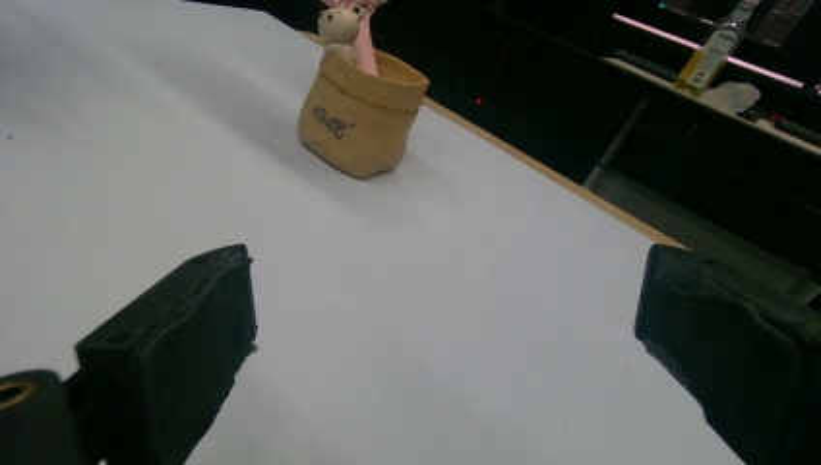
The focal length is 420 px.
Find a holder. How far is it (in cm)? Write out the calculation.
Pixel: (361, 113)
Opposite edges: (309, 92), (409, 129)
Span in the image = √((409 - 309)² + (129 - 92)²) = 107 px
Physical span ≈ 7.7 cm
Depth = focal length · physical span / span in the image = 420 · 7.7 / 107 = 30.2 cm
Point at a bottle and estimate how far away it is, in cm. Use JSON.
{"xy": [705, 53], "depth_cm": 106.5}
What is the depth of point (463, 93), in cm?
177.5
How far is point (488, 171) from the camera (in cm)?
41.6
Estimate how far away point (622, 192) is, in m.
1.613
